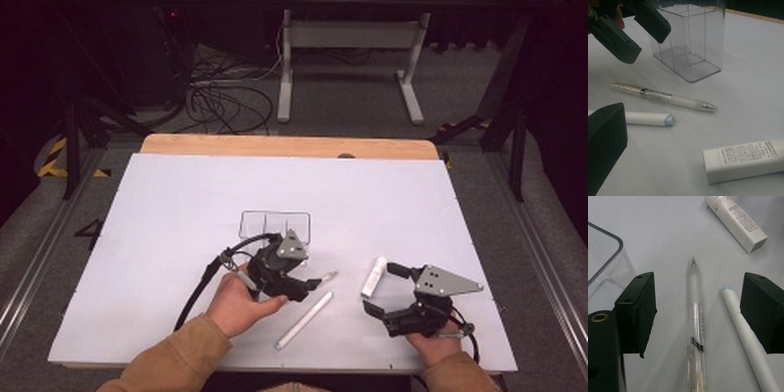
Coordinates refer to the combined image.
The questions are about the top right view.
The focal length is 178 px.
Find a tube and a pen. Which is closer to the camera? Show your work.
Tube: at (754, 160), depth ≈ 12.6 cm
Pen: at (664, 97), depth ≈ 21.2 cm
Comparison: 12.6 < 21.2
Answer: tube
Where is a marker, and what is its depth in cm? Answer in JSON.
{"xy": [643, 117], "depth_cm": 18.3}
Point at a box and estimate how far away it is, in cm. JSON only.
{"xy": [690, 38], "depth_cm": 20.6}
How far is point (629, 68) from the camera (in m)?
0.287
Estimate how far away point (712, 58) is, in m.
0.242
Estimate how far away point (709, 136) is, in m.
0.170
